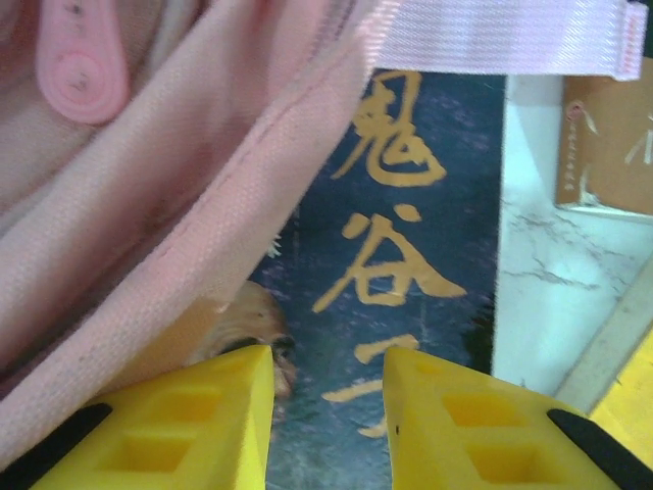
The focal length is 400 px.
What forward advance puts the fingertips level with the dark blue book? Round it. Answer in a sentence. The approach-axis offset between the TCP and the dark blue book is 0.04 m.
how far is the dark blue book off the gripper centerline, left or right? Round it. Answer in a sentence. Seen from the wrist camera, the dark blue book is offset from the fingertips by 0.02 m right.
